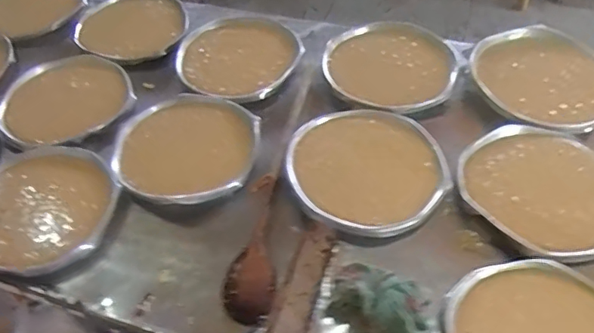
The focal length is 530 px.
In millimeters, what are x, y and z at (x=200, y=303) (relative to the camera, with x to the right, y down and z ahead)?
(-111, 158, 598)

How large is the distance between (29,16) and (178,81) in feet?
1.295

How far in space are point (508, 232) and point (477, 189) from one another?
69mm

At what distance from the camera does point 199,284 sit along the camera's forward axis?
62.1 centimetres

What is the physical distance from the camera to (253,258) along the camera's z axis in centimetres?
59.9

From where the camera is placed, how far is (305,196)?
66.9cm

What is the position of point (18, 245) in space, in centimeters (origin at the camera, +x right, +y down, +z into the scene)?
(-35.1, 9.9, 64.3)

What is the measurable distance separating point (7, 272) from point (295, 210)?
1.162 feet

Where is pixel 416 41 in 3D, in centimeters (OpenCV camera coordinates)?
(18.8, -19.9, 86.0)

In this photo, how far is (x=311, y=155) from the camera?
0.708 m

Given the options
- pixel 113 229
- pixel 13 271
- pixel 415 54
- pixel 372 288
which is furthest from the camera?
pixel 415 54

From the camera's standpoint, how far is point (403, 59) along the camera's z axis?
836 millimetres

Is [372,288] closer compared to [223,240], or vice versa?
[372,288]

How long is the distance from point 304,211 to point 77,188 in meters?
0.314

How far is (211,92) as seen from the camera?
80.2 centimetres

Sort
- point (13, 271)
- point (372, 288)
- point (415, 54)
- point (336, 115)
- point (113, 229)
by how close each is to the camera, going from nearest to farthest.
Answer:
point (372, 288), point (13, 271), point (113, 229), point (336, 115), point (415, 54)

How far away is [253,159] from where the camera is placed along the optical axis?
0.711 meters

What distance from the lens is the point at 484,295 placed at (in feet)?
1.868

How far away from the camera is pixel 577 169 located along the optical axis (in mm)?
698

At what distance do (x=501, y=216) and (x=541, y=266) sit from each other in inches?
3.00

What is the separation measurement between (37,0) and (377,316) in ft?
2.964

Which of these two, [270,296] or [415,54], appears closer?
[270,296]

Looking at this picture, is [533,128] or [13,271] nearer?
[13,271]
